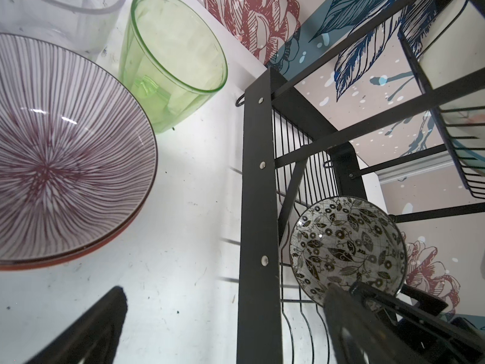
**What's the straight distance from pixel x=80, y=131 over to pixel x=24, y=147? Use inches. Just the number.**
1.2

**how far is the striped bowl at pixel x=29, y=151 from pixel x=437, y=235 in real life
Use inches. Just the number.**
37.5

**Measure how far pixel x=226, y=207 and pixel x=337, y=246 are from each other. Use inches. Just the number.**
5.9

**camera to the striped bowl at pixel x=29, y=151 distance pls
Use inches. Just the number.**
4.6

